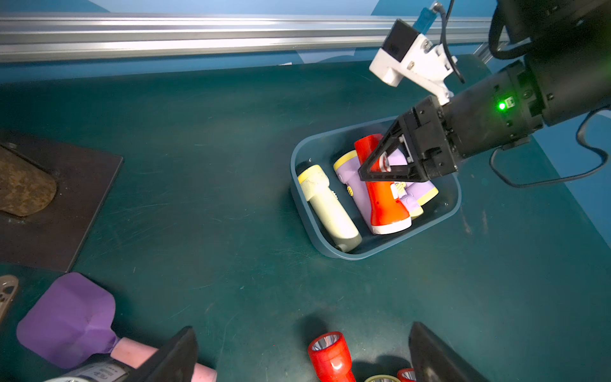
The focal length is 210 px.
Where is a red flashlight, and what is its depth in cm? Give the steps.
Location: (327, 349)
Opposite edges: (313, 366), (350, 354)
Size in pixels = sqrt((350 - 313)**2 + (366 - 354)**2) = 39 px
Actual size ~ 4.2 cm
Depth = focal length * actual size / size in pixels = 210 * 4.2 / 39 = 22.6 cm
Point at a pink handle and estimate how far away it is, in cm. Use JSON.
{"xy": [130, 352], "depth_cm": 20.6}
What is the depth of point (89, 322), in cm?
20.5
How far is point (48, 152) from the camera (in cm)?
26.4
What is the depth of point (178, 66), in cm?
34.0
